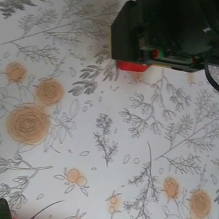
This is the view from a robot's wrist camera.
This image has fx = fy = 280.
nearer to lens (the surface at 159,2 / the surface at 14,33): The surface at 159,2.
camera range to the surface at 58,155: 26.5 centimetres.
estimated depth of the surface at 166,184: 29.3 centimetres.
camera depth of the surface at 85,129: 28.4 centimetres.
